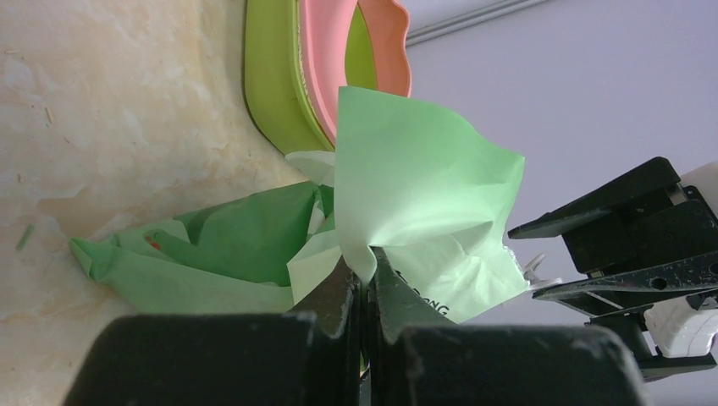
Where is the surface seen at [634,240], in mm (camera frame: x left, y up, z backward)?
(-208, -29, -280)

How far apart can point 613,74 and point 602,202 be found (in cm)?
77.2

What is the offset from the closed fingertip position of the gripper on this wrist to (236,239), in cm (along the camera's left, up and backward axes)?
(7.8, -0.3, -7.2)

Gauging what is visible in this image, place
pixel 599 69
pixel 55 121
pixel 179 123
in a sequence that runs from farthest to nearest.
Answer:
pixel 599 69 → pixel 179 123 → pixel 55 121

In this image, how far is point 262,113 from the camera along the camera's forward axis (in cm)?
38.4

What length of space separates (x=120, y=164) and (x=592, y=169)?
3.099ft

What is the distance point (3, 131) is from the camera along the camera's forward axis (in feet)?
0.606

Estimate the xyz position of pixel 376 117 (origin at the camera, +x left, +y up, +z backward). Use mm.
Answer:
(-4, 30, -126)

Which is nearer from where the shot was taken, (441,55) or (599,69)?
(599,69)

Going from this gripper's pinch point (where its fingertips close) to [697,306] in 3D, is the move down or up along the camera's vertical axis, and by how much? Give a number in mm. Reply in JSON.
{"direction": "down", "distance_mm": 94}

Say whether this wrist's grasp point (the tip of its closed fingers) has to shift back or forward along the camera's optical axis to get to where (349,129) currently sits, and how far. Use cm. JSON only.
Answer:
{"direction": "back", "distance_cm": 2.5}

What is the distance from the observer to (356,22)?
0.653 m

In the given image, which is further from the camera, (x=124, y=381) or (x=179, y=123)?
(x=179, y=123)

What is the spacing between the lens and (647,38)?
83.8cm

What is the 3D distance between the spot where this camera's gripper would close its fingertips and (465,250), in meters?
0.042

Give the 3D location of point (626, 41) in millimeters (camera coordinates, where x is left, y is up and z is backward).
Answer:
(-618, 383, -852)

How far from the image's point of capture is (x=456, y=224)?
148mm

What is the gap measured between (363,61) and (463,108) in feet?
1.329

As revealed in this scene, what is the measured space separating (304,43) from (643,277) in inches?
13.39

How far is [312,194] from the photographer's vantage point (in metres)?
0.229

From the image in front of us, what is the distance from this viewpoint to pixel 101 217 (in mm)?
223

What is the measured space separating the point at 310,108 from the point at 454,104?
715mm

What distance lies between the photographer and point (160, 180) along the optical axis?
0.270 meters

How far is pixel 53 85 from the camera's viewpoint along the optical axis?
0.212 meters

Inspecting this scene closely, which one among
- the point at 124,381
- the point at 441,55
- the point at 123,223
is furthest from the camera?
the point at 441,55

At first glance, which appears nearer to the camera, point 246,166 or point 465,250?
point 465,250

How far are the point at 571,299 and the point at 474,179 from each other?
0.206 m
